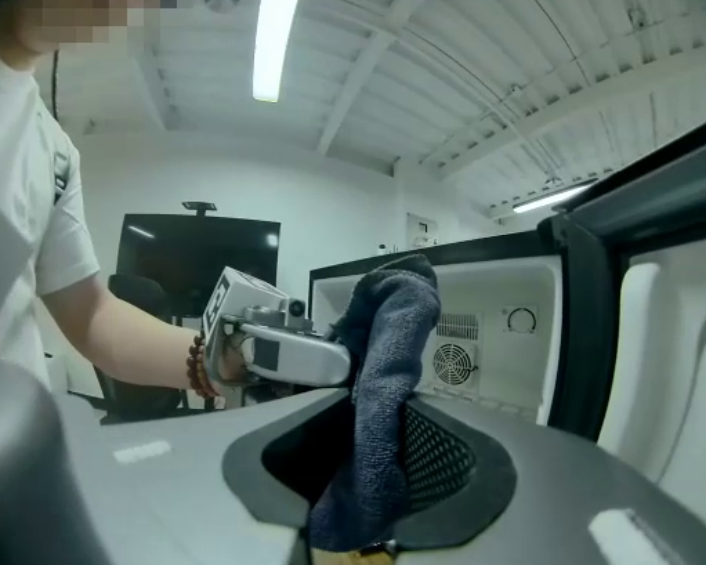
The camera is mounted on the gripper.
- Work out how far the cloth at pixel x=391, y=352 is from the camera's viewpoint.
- 0.09 meters
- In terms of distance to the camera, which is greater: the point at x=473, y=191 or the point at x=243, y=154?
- the point at x=473, y=191
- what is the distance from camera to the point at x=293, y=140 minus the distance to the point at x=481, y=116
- 0.51 meters
